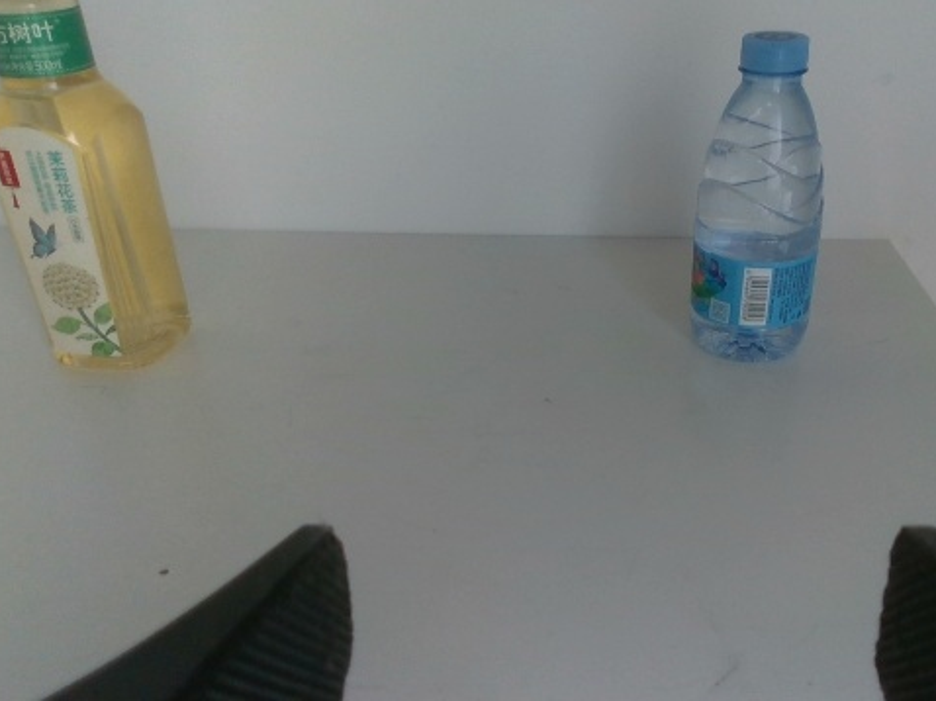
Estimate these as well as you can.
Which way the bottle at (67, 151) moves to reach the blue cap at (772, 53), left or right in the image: right.
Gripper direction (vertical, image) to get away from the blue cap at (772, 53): down.
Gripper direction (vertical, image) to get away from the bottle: down.
